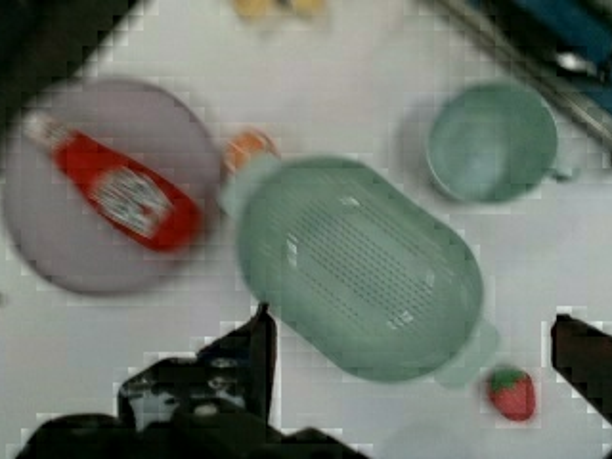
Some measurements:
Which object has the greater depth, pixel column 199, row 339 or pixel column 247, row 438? pixel column 199, row 339
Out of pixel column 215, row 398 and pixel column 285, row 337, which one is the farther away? pixel column 285, row 337
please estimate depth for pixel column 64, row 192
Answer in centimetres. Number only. 61.5
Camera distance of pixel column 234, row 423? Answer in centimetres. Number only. 9.8
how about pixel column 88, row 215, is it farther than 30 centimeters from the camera Yes
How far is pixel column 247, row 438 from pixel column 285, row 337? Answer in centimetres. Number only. 55.1
